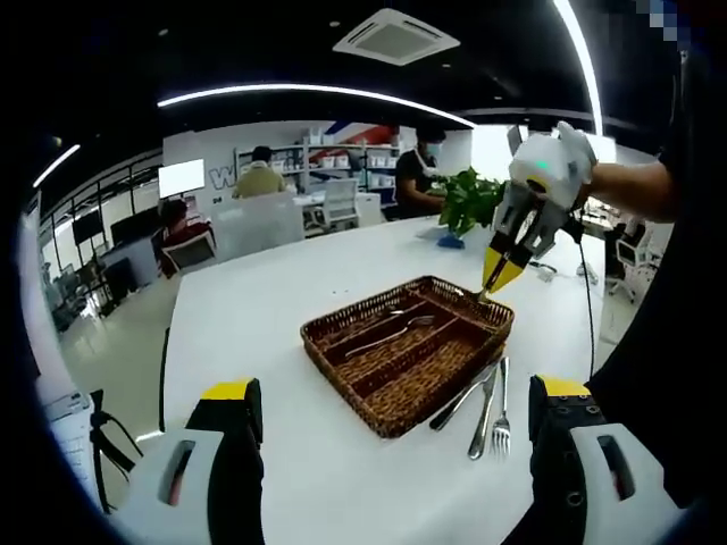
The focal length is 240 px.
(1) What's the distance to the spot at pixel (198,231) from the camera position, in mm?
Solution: 1328 mm
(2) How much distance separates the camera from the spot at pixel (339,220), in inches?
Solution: 116.2 in
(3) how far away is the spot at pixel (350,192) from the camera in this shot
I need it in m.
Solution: 2.902 m
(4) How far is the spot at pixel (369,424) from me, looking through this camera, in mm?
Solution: 271 mm
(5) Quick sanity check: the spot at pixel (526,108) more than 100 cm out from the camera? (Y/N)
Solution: Y
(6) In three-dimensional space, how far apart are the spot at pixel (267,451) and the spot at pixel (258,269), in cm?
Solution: 68.5 cm
